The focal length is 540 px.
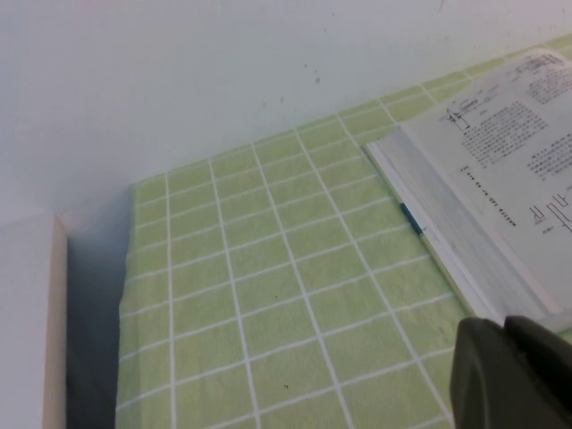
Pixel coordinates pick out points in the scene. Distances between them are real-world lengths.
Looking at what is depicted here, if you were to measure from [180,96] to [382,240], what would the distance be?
0.273 meters

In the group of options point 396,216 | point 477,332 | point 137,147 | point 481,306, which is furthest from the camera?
point 137,147

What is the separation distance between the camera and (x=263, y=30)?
0.541 metres

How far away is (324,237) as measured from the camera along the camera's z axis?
0.429 metres

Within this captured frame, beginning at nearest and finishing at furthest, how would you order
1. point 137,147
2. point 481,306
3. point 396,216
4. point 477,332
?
point 477,332 → point 481,306 → point 396,216 → point 137,147

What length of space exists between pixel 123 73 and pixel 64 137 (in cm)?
8.9

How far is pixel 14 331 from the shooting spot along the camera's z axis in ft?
1.444

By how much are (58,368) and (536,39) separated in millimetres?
608

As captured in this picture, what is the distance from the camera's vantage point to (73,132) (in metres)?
0.544

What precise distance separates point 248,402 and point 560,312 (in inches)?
7.31

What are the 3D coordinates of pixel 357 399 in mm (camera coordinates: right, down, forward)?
(42, 99, 303)

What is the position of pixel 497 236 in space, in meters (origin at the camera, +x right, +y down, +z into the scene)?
(0.144, 0.010, 0.365)

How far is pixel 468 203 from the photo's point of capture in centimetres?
40.1

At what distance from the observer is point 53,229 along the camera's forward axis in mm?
568

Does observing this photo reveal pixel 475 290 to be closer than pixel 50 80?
Yes

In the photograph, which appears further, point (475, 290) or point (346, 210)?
point (346, 210)

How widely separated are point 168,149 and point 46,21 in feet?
0.545

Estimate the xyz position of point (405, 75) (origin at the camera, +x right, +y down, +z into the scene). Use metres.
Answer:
(0.139, -0.166, 0.614)

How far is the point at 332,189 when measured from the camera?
484 mm

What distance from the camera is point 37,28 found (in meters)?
0.480

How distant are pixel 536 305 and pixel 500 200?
9.6cm

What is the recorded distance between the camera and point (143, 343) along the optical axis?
15.05 inches

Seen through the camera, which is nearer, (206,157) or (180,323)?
(180,323)
